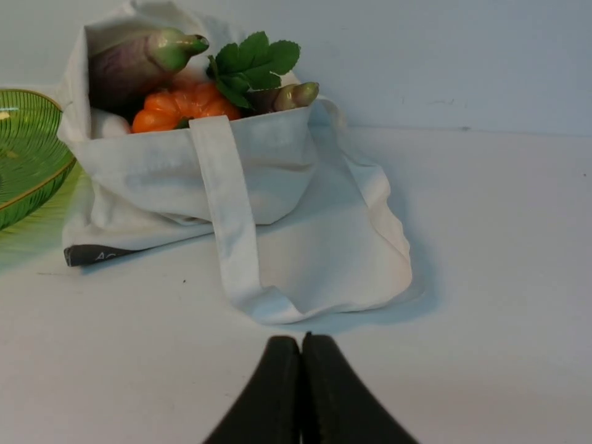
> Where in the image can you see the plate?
(29, 197)
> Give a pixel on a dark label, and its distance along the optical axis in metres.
(92, 253), 0.352 m
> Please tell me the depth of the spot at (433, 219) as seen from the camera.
~0.430 m.
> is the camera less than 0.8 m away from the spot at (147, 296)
Yep.
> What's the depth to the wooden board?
Can't see any wooden board.
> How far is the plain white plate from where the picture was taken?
Can't see any plain white plate.
